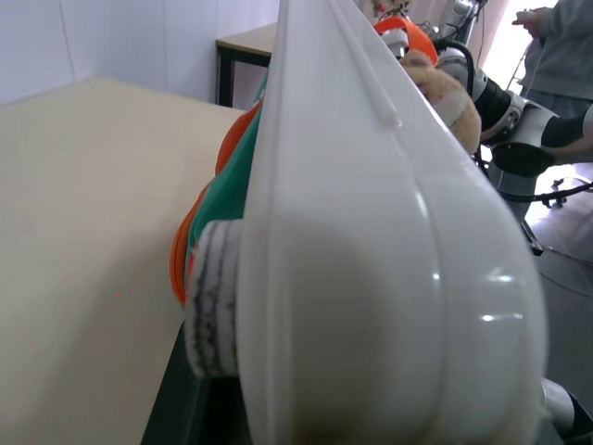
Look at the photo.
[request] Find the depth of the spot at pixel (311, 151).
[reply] 0.076 metres.
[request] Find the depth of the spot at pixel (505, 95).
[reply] 0.388 metres.
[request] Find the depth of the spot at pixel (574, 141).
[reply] 0.381 metres.
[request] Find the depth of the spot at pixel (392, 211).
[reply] 0.065 metres.
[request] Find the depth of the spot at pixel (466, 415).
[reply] 0.061 metres.
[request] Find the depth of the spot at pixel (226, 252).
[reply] 0.066 metres.
